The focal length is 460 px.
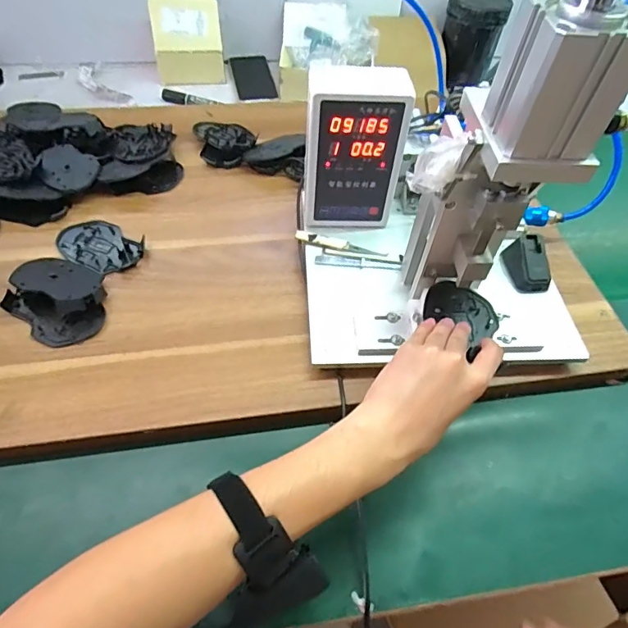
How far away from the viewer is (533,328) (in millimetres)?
507

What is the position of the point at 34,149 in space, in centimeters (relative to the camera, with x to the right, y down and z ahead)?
(-40.4, -23.7, 66.5)

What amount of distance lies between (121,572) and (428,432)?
23.1cm

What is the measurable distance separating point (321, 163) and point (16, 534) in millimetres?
479

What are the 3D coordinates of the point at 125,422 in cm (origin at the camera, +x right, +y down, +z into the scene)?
(-18.9, 10.9, 46.3)

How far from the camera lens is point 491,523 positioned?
1.464 feet

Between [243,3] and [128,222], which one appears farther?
[243,3]

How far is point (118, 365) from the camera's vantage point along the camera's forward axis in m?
0.495

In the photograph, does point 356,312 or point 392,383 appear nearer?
point 392,383

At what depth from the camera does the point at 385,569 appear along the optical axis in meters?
0.414

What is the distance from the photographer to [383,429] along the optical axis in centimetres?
35.3

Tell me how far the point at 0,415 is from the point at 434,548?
43.8cm

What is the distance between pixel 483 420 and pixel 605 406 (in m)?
0.144

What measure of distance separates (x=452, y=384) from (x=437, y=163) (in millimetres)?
177

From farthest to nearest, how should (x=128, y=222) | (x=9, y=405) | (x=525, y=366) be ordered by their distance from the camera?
1. (x=128, y=222)
2. (x=525, y=366)
3. (x=9, y=405)

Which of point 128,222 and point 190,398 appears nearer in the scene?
point 190,398

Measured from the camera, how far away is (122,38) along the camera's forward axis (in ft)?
3.110

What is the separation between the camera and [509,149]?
0.305 metres

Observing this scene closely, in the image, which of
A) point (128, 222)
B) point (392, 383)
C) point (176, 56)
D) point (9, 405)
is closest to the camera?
point (392, 383)

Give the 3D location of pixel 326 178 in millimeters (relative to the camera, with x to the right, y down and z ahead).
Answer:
(15, -160, 542)

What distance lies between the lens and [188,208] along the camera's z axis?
2.156ft

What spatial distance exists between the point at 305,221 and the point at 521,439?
0.360 m

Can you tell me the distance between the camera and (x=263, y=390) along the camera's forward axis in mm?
488
